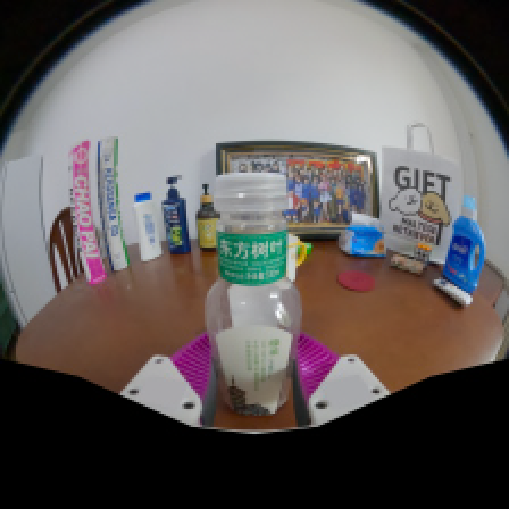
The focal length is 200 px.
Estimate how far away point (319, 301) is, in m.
0.335
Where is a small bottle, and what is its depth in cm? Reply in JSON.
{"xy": [207, 219], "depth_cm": 55.7}
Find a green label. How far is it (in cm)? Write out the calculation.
Location: (251, 260)
Edges: (219, 257), (285, 257)
Size in pixels = 285 - 219 = 66 px
Physical size ≈ 3.3 cm
Distance = focal length * physical size / size in pixels = 200 * 3.3 / 66 = 10.0 cm
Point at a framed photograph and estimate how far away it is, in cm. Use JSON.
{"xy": [326, 185], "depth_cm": 63.8}
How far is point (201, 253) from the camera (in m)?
0.585
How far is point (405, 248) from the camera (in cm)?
50.5
